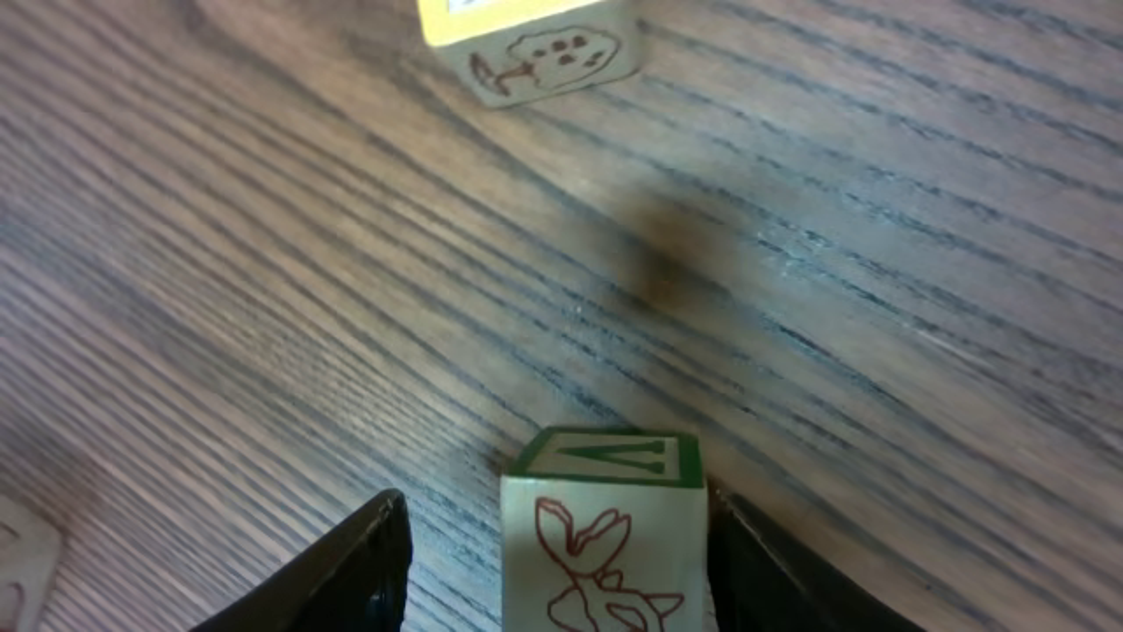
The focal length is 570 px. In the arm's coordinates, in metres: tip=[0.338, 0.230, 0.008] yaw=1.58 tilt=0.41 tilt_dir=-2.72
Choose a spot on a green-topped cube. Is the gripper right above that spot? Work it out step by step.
Green-topped cube: at (604, 525)
Spot straight below the gripper: (555, 522)
Offset right in the picture ≈ 0.009 m
Offset up in the picture ≈ 0.006 m
Picture right, in the arm's axes = (cos(yaw), sin(yaw)) = (cos(1.58), sin(1.58)) = (-0.009, 1.000)
Picture up, in the arm's axes = (-sin(yaw), cos(yaw)) = (-1.000, -0.009)
Move = offset right × picture right + offset up × picture up = 0.009 × (-0.009, 1.000) + 0.006 × (-1.000, -0.009) = (-0.006, 0.009) m
New position = tip + move = (0.338, 0.230) + (-0.006, 0.009) = (0.332, 0.239) m
Length of the move = √((-0.006)² + 0.009²) = 0.011 m
Lined up (within 0.02 m)? 0.011 < 0.02, so yes
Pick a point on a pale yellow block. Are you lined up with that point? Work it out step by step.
Pale yellow block: at (525, 41)
Spot straight below the gripper: (555, 522)
Offset right in the picture ≈ -0.004 m
Offset up in the picture ≈ 0.077 m
Picture right, in the arm's axes = (cos(yaw), sin(yaw)) = (cos(1.58), sin(1.58)) = (-0.009, 1.000)
Picture up, in the arm's axes = (-sin(yaw), cos(yaw)) = (-1.000, -0.009)
Move = offset right × picture right + offset up × picture up = -0.004 × (-0.009, 1.000) + 0.077 × (-1.000, -0.009) = (-0.077, -0.005) m
New position = tip + move = (0.338, 0.230) + (-0.077, -0.005) = (0.261, 0.225) m
Length of the move = √((-0.077)² + (-0.005)²) = 0.077 m
Lined up (within 0.02 m)? 0.077 ≥ 0.02, so no
